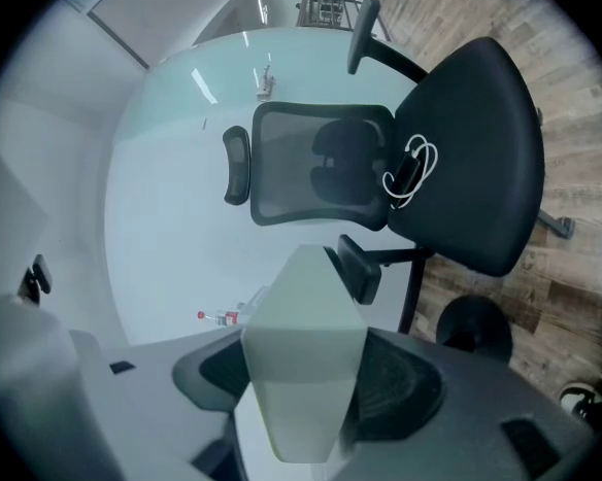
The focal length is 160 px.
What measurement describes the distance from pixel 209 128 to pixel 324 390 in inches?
46.41

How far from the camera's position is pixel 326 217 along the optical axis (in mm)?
581

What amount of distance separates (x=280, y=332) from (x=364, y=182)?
1.850 feet

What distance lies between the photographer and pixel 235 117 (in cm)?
74.6

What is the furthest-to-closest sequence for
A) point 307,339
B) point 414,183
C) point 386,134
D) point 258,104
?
point 258,104
point 386,134
point 414,183
point 307,339

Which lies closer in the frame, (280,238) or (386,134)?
(386,134)

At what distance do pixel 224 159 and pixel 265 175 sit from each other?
1.163ft

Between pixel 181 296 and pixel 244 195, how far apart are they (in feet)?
2.485

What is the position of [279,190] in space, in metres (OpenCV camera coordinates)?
(-0.087, -0.207, 0.620)

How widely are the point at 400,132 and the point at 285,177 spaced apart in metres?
0.464

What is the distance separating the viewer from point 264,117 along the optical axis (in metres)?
0.565

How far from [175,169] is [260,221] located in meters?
0.705

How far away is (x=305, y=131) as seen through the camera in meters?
0.535

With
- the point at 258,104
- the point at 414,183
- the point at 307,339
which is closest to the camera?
the point at 307,339

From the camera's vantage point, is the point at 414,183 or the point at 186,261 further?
the point at 186,261

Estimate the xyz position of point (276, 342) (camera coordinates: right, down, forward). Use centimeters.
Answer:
(-1.4, 5.6, 7.6)

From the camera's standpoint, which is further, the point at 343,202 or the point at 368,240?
the point at 368,240

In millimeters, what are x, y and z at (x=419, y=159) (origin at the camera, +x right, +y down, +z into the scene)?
(330, -234, 348)

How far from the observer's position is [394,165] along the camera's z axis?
46.4 cm

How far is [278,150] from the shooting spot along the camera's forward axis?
0.587 m

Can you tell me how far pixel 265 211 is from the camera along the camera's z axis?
25.99 inches

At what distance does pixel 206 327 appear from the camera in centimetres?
82.4

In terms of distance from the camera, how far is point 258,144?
24.01 inches
